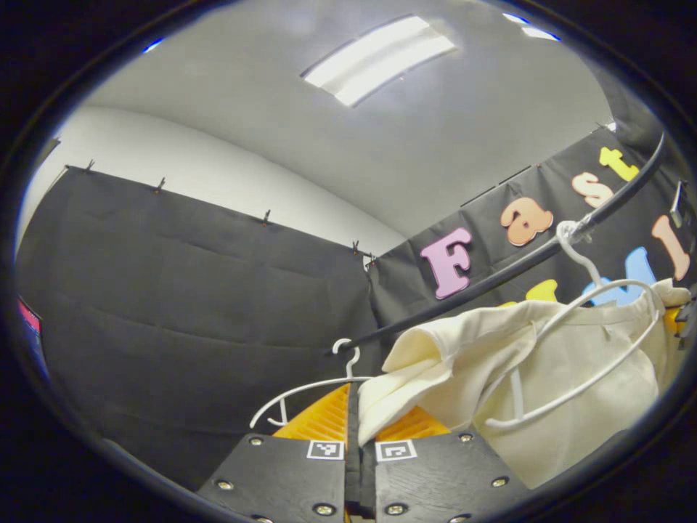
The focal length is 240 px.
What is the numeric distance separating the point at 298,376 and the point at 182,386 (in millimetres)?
421

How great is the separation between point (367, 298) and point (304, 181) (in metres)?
1.447

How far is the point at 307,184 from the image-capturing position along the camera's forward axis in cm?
203.8

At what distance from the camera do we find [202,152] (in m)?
1.350

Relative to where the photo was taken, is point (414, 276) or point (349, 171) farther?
point (349, 171)

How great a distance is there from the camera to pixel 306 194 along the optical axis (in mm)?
1923

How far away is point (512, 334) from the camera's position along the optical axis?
159mm

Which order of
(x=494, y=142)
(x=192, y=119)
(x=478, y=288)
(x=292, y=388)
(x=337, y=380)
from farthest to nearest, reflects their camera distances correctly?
(x=494, y=142) > (x=192, y=119) > (x=292, y=388) > (x=337, y=380) > (x=478, y=288)

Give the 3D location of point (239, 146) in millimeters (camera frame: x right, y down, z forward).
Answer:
(-1018, -1200, 1729)

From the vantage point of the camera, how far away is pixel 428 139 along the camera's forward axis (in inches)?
72.32

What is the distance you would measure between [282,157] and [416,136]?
1280mm

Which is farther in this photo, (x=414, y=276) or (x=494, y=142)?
(x=494, y=142)

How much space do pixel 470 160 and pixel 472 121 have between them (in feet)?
1.699

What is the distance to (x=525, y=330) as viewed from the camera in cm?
15.8

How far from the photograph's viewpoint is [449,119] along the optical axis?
1.622 m

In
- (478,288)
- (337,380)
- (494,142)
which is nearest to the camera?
(478,288)

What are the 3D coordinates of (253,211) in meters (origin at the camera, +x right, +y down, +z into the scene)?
(-0.611, -0.367, 1.375)

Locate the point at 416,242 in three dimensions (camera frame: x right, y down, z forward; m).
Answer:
(0.375, -0.117, 1.240)

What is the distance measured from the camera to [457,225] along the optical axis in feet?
3.500

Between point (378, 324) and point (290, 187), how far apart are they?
1.437m

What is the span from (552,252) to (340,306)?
39.29 inches

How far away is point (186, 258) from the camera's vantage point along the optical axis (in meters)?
0.752

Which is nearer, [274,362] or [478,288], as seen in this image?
[478,288]
